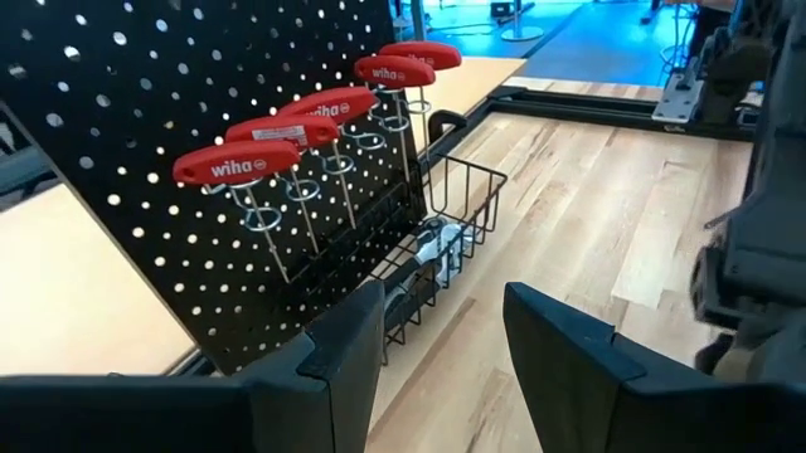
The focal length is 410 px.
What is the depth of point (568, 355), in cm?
7.1
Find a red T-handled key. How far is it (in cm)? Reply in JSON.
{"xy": [396, 71], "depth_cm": 34.5}
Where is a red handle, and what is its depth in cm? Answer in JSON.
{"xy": [233, 162], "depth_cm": 25.5}
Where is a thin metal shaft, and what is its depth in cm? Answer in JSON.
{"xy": [253, 201], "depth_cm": 30.7}
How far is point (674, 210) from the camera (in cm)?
51.1
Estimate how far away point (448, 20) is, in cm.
430.0
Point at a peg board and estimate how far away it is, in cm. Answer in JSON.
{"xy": [135, 76], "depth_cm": 23.9}
